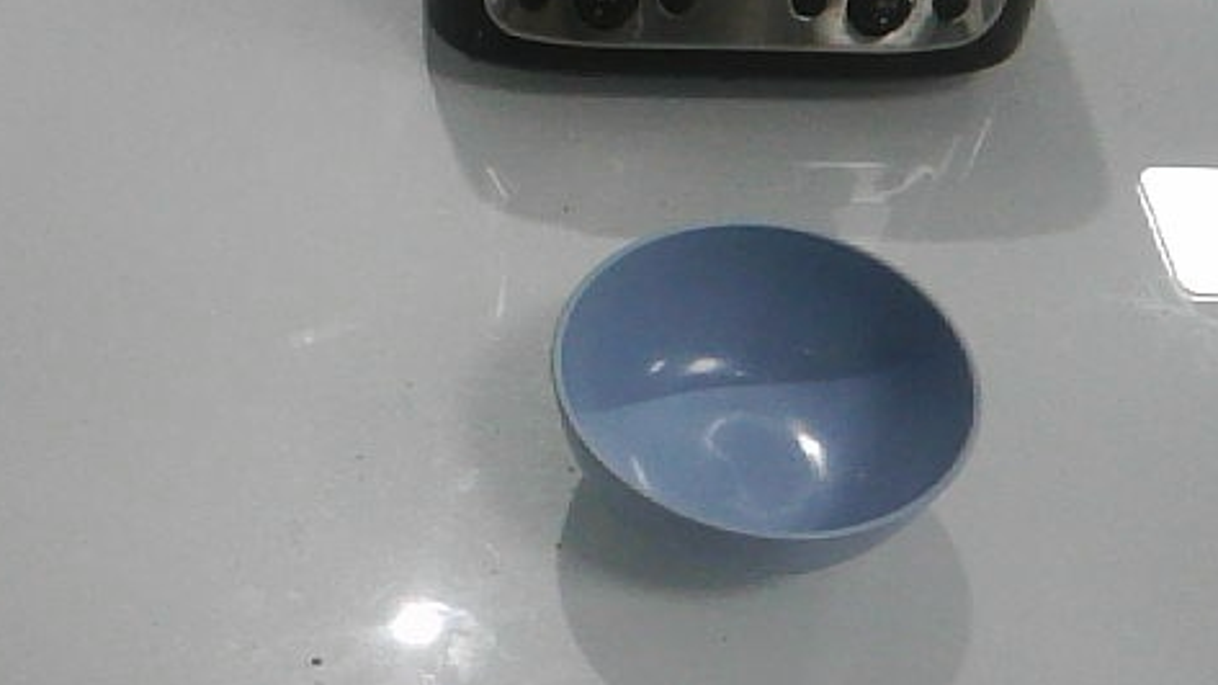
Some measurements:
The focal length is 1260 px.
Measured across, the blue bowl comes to 132mm.
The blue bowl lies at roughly 459mm from the camera.
